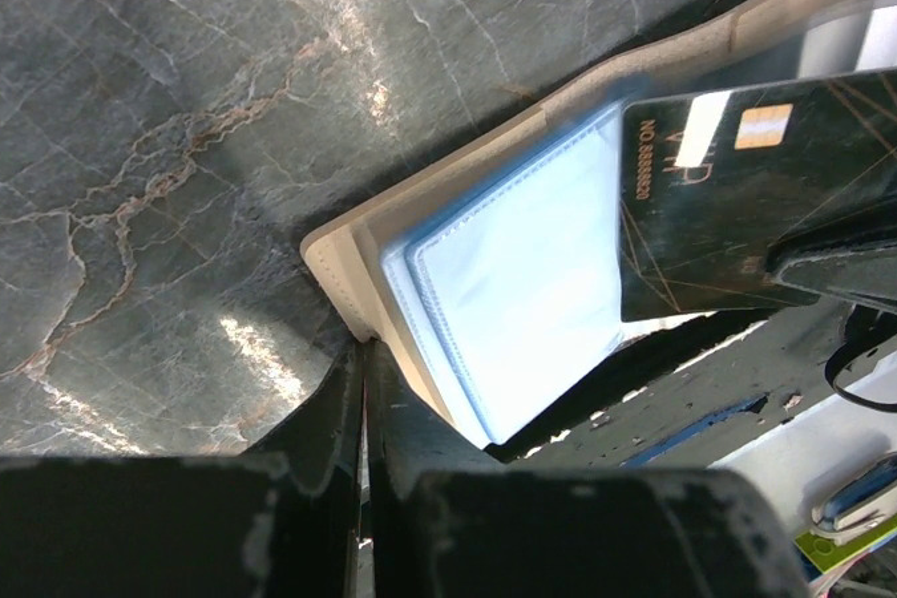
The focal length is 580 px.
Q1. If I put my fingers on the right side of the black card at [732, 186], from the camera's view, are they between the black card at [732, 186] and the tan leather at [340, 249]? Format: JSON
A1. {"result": "no"}

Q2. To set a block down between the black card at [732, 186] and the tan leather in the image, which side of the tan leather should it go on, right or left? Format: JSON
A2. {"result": "right"}

